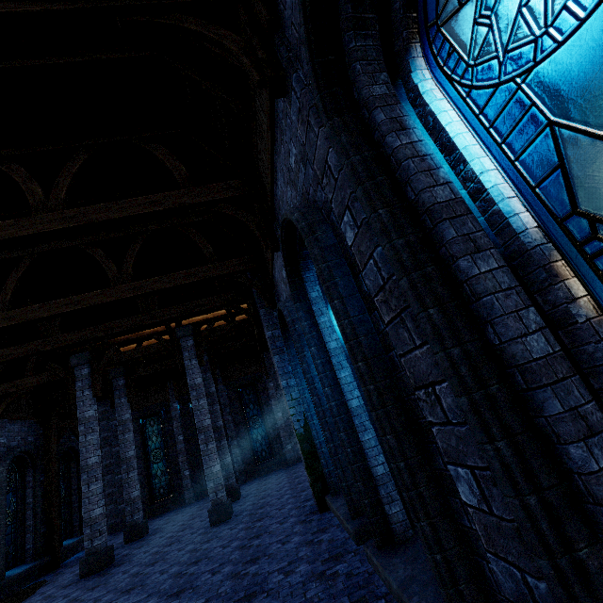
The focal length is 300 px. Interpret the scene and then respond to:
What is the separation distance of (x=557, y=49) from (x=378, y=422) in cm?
236

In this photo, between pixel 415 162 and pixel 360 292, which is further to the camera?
pixel 360 292

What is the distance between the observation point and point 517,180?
1511mm

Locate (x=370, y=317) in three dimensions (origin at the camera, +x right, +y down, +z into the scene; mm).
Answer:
(621, 148, 2703)

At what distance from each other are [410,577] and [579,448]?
105 inches

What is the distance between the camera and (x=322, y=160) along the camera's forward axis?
2646 millimetres

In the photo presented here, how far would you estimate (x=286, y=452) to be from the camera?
59.9 feet

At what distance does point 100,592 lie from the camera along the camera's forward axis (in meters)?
7.54

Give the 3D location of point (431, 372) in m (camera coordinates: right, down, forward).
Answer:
(0.80, 0.44, 1.87)

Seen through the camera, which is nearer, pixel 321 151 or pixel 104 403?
pixel 321 151

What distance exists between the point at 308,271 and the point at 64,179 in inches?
208

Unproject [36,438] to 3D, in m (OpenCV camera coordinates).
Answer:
(-11.67, 6.03, 13.27)

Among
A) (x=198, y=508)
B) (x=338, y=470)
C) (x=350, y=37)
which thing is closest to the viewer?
(x=350, y=37)

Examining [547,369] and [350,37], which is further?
[350,37]

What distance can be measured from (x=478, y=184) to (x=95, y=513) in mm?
13804

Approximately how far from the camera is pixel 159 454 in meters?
18.1

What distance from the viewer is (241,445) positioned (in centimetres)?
1844

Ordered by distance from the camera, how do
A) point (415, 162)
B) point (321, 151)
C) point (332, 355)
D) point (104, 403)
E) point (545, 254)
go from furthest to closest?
point (104, 403) > point (332, 355) > point (321, 151) > point (415, 162) > point (545, 254)

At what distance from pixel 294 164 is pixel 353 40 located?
1941 mm

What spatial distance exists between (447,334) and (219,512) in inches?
468

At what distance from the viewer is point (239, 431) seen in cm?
1873

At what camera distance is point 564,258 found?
1395mm

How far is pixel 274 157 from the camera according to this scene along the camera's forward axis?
4582 millimetres
